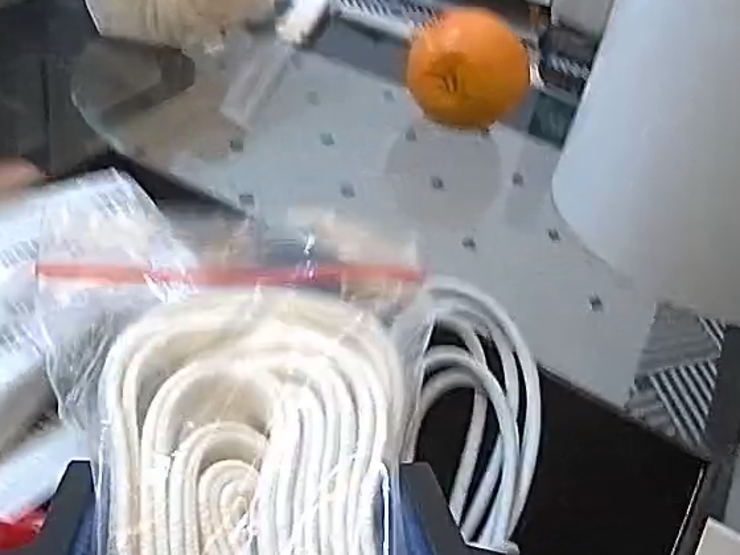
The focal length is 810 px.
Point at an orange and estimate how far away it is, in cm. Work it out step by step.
Position in the image: (464, 73)
Endpoints: (424, 27), (509, 112)
Apparent span = sqrt((509 - 424)^2 + (112 - 27)^2) = 120 px
Real span ≈ 6.1 cm
Distance = focal length * real span / apparent span = 810 * 6.1 / 120 = 41.2 cm
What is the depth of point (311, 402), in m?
0.133
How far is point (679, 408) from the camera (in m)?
0.268
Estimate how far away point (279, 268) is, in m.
0.159
